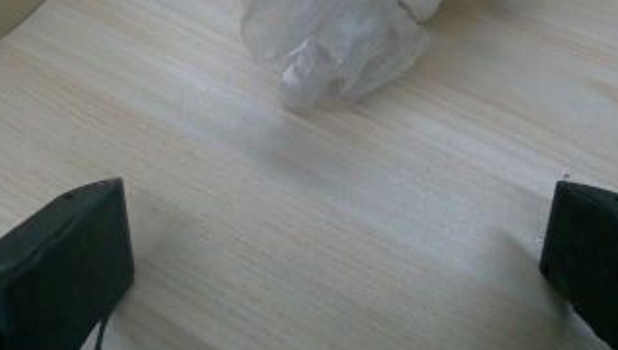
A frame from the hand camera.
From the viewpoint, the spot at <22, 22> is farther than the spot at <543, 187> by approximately 2.1 cm.
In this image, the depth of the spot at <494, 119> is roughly 11.7 cm.
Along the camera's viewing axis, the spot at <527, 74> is 12.4 cm out.
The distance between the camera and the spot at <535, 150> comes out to 11.3 cm.
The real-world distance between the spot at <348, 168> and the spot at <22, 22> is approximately 11.3 cm.
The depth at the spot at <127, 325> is 9.2 cm.
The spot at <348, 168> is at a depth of 11.0 cm.
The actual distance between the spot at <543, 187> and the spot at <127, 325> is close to 10.5 cm.
